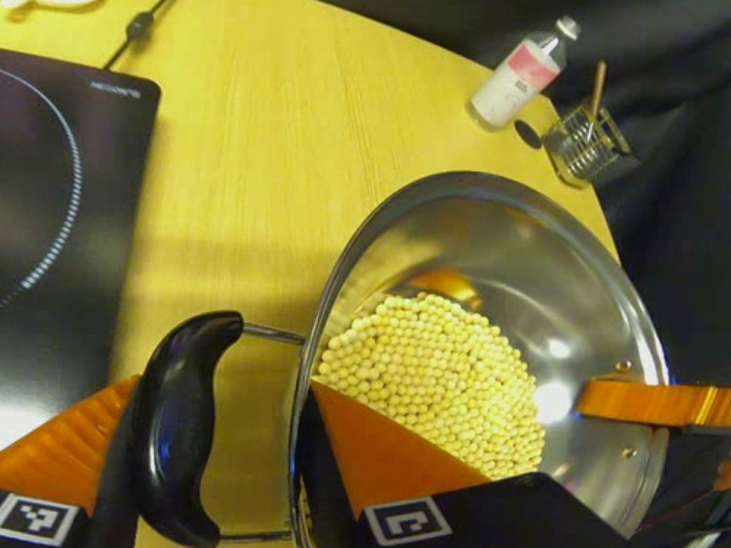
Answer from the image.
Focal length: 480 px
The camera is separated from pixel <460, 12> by 521 mm.
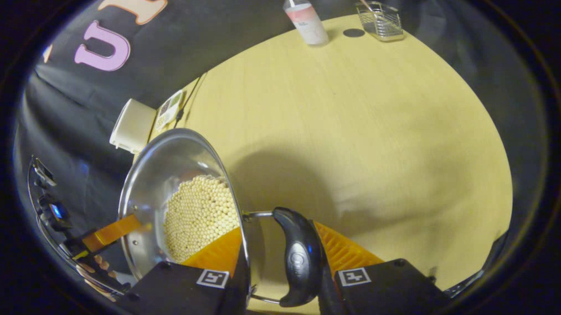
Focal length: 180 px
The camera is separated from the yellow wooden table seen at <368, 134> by 228 mm.
